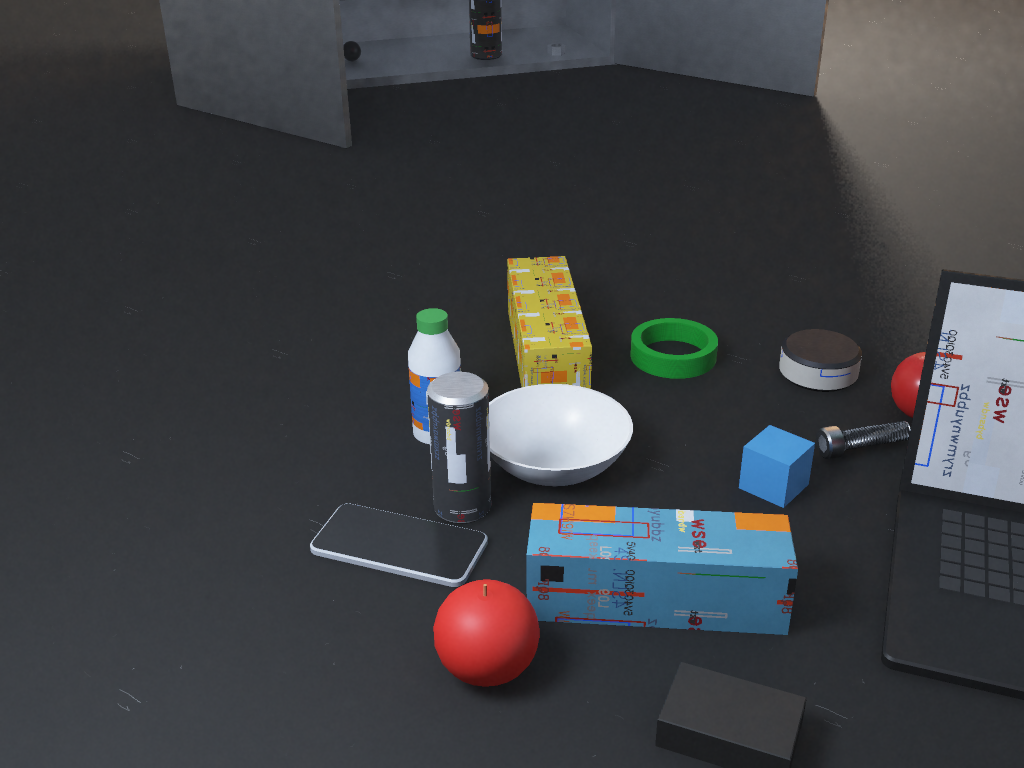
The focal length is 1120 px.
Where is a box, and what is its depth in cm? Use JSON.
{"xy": [661, 568], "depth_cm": 86.4}
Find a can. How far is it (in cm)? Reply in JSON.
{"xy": [820, 360], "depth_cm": 118.9}
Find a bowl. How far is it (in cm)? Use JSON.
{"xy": [557, 433], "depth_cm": 112.5}
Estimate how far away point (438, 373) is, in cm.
108.0
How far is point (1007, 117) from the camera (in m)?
1.983
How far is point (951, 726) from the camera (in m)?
0.807
